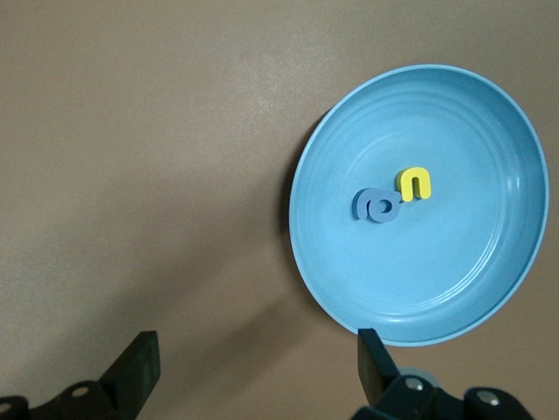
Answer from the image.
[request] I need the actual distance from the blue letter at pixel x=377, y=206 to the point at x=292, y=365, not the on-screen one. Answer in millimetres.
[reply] I get 137mm.
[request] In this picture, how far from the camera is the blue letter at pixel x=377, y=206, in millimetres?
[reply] It's about 248mm away.
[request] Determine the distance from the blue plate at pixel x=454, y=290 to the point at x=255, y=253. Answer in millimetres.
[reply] 160mm
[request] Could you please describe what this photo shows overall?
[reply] A round light blue plate sits on a plain brownish surface, holding two small letter-shaped pieces, one yellow and one blue. Black gripper fingers reach in from the bottom edge, and soft shadows fall across the surface to the left of the plate.
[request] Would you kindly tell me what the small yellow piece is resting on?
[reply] The light blue plate.
